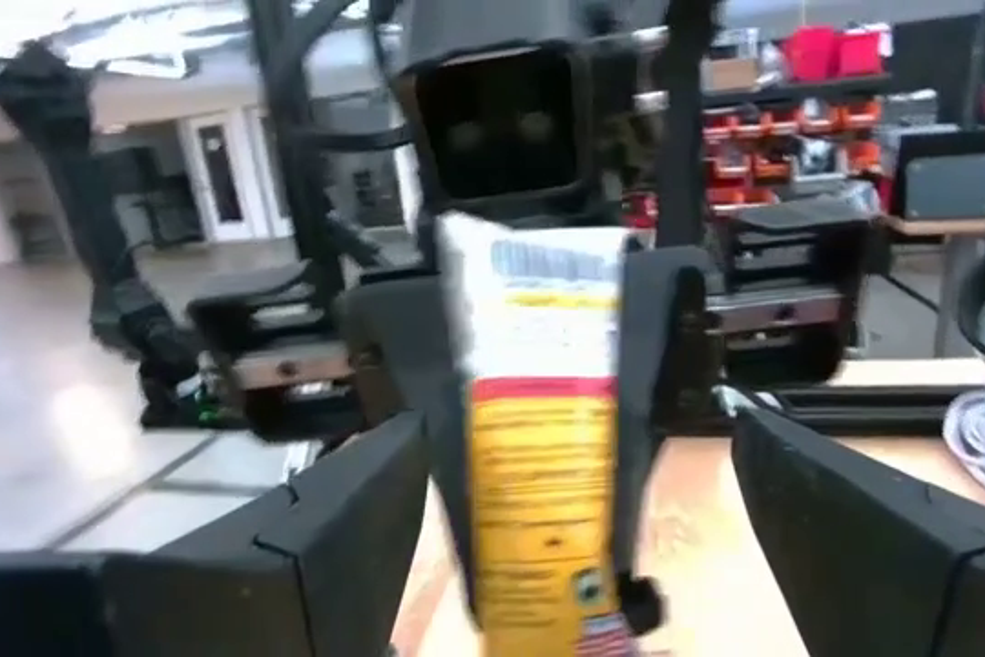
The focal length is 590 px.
whats the distance gripper tips -> the packet
A rough figure will do.
=> 0.01 metres
